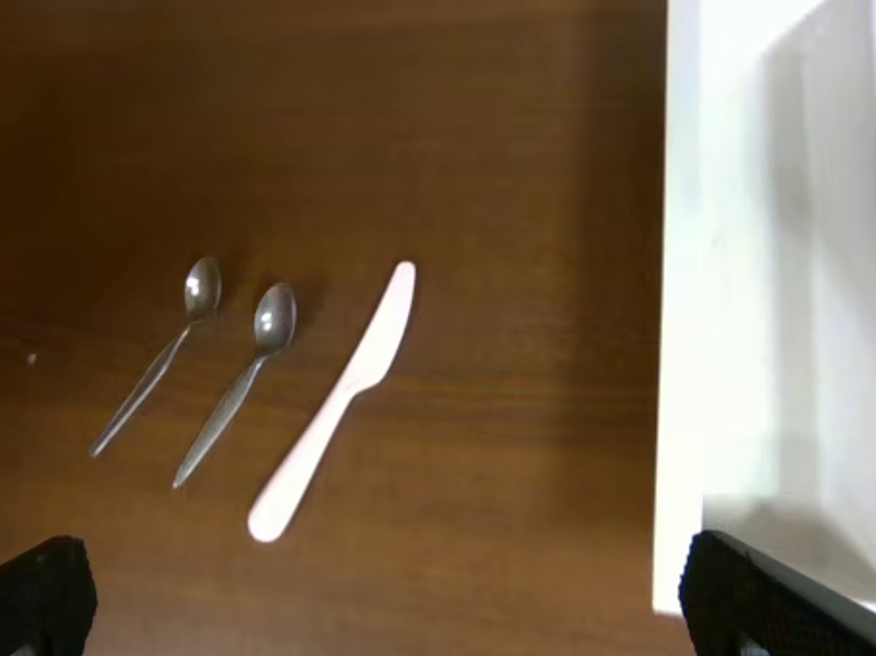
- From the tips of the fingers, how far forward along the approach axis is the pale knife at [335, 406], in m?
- 0.229 m
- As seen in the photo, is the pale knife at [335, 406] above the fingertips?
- yes
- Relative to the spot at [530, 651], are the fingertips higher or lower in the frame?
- higher
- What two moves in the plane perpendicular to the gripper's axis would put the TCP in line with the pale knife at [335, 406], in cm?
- left 3.2 cm, then down 11.2 cm
